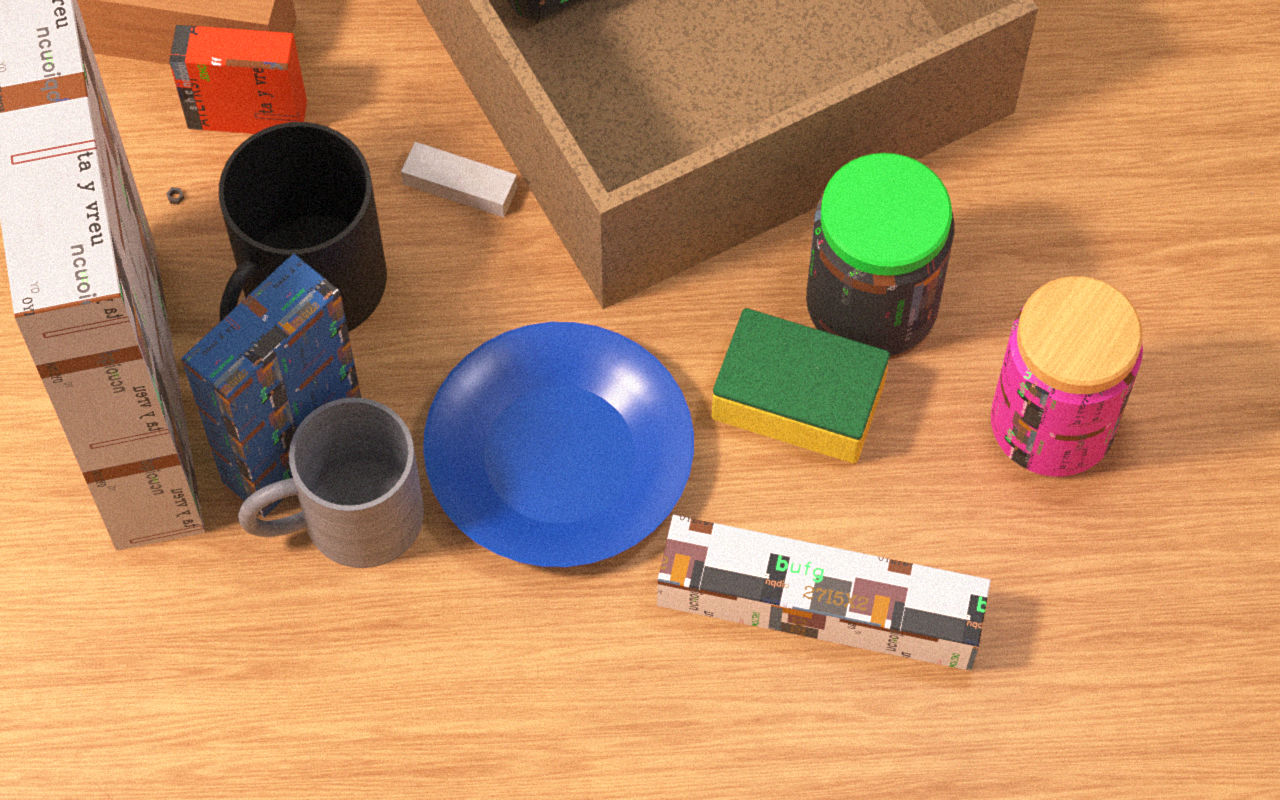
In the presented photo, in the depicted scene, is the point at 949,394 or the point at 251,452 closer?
the point at 251,452

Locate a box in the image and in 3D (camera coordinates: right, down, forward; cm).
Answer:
(90,277), at (-27.6, -6.2, 140.6)

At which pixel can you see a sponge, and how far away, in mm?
[799,385], 1670 mm

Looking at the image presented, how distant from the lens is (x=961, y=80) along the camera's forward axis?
172.3cm

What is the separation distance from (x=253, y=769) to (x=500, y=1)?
0.541 meters

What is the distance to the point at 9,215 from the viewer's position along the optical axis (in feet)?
4.666

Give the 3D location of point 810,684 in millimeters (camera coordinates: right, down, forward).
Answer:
(99, 166, 1631)

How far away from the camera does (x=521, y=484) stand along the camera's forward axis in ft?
5.519

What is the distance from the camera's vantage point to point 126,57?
1.818 m

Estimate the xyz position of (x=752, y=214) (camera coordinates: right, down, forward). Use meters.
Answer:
(0.070, -0.115, 1.732)

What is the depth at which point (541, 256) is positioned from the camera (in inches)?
69.09

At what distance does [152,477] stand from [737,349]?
0.355 m

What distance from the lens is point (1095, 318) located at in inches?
62.75

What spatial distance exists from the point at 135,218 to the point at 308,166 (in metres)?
0.130

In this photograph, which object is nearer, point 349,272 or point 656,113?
point 349,272

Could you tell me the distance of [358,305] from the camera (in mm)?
1713

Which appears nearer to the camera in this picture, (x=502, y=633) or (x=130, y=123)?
(x=502, y=633)

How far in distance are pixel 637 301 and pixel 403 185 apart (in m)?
0.170

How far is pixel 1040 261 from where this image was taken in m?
1.753
